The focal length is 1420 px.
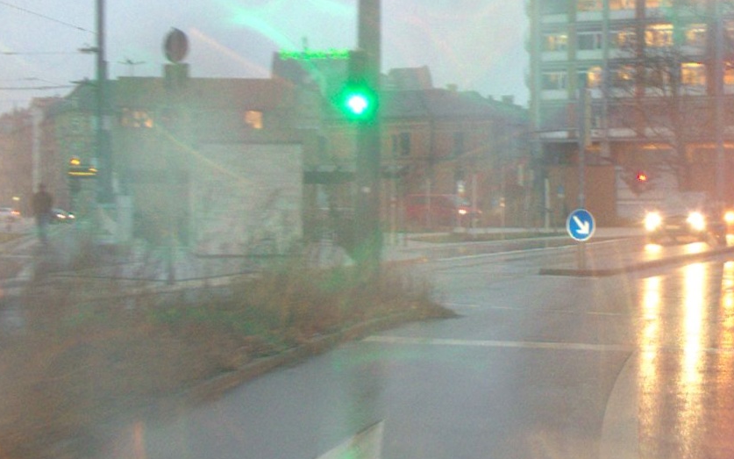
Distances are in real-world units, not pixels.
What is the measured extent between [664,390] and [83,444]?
20.9 metres

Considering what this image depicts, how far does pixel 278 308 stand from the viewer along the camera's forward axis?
577 inches

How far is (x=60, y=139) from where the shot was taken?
2421 centimetres

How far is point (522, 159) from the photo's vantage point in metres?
28.4

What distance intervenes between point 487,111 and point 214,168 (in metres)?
10.3

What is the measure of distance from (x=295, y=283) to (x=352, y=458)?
24.6 ft

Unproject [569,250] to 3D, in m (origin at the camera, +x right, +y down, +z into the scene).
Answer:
(4.07, 0.41, 28.29)

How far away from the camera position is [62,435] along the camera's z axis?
26.9 feet

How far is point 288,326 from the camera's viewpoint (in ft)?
47.5

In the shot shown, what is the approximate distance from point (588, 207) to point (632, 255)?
1259 millimetres

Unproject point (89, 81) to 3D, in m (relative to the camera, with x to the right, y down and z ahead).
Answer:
(-4.71, -2.41, 24.20)

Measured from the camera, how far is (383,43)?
18.4m

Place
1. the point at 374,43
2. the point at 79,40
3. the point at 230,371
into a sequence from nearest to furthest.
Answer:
the point at 230,371 → the point at 374,43 → the point at 79,40

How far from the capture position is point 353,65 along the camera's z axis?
18.1 meters

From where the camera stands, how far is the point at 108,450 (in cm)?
838

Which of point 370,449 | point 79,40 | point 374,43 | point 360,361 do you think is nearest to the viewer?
point 370,449

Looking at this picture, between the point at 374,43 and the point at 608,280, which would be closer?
the point at 374,43

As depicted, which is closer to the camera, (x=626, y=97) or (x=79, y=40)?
(x=79, y=40)

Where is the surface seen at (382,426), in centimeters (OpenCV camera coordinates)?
(11, 125, 950)

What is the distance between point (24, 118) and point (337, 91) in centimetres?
810

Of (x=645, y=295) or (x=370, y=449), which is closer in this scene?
(x=370, y=449)

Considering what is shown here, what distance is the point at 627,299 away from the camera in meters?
28.0

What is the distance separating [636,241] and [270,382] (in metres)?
17.3
